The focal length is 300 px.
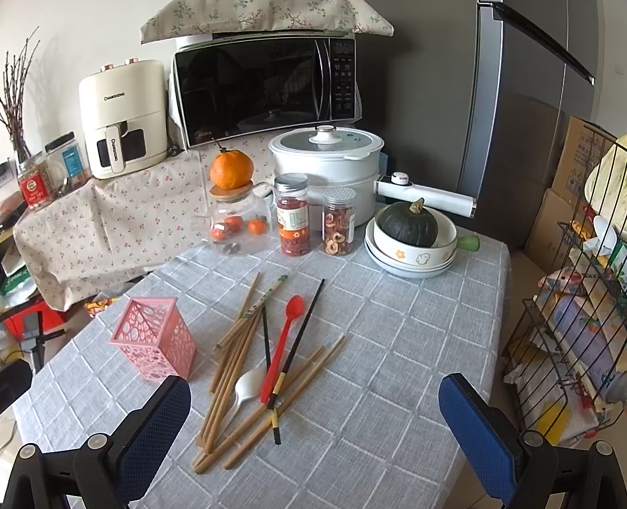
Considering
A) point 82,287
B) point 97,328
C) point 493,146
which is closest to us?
point 97,328

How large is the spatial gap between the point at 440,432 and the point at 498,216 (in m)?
0.706

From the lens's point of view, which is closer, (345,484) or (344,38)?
(345,484)

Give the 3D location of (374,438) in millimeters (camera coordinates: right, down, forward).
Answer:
(70, 207, 284)

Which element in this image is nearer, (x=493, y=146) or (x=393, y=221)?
(x=393, y=221)

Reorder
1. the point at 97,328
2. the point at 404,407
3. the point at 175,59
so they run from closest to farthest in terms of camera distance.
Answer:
the point at 404,407
the point at 97,328
the point at 175,59

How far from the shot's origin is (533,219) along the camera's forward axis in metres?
0.907

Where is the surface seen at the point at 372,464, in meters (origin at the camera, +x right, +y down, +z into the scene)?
(0.064, 0.225, 0.259)

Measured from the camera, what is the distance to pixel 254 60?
22.56 inches

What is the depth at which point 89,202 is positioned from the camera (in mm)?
594

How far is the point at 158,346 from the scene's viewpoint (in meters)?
0.284

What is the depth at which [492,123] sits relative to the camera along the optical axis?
0.550 metres

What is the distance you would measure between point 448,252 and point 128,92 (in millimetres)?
765

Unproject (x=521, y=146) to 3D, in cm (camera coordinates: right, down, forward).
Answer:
(57.1, -32.4, 64.2)

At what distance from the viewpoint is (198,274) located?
0.529 metres

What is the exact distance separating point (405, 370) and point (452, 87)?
67.9cm

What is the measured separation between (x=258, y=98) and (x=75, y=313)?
91.5 centimetres

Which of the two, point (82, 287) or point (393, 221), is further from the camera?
point (82, 287)

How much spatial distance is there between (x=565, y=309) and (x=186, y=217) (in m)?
0.879

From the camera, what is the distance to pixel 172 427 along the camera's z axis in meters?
0.082

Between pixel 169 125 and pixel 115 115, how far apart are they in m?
0.161

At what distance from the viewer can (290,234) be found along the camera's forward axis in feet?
1.732

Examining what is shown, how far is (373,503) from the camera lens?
22.1 cm
